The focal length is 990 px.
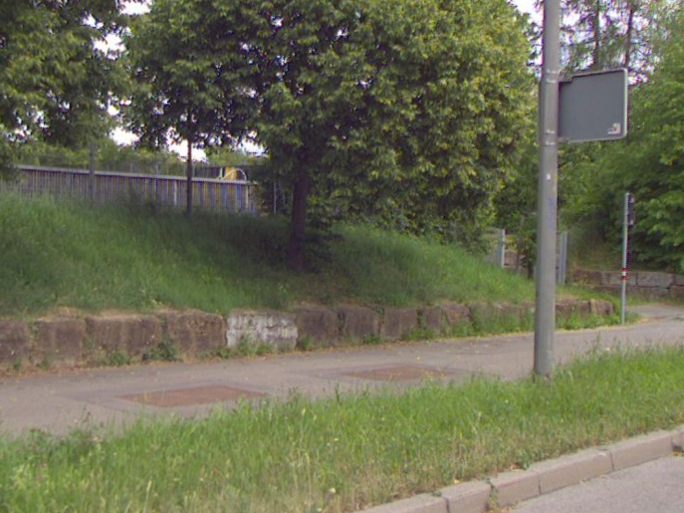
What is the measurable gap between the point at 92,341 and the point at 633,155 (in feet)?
74.5

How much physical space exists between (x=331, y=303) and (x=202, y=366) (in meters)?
4.39

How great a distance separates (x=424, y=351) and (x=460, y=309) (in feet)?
11.7

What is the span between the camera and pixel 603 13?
1773 inches

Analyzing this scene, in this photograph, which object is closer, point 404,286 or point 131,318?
point 131,318

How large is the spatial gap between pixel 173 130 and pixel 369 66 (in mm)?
3887

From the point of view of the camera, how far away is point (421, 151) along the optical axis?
1605 cm

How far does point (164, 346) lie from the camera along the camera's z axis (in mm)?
14255

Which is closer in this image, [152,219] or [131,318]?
[131,318]

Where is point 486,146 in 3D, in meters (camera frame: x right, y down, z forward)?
(2.38, -1.80, 17.50)

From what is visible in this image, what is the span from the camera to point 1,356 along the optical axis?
12192 mm

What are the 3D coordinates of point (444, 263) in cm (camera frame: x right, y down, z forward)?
(214, 13, 2215)

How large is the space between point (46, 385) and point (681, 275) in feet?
75.8

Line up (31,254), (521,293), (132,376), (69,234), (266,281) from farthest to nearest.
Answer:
(521,293) → (266,281) → (69,234) → (31,254) → (132,376)

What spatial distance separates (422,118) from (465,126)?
677 millimetres

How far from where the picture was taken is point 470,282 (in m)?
21.6

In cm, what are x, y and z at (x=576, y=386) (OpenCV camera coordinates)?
(189, 103, 863)

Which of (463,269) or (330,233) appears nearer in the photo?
(330,233)

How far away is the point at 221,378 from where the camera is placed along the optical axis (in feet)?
40.1

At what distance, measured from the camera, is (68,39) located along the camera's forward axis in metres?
11.1

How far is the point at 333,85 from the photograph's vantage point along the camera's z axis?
619 inches

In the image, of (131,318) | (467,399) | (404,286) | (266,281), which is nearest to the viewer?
(467,399)

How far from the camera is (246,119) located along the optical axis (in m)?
16.7
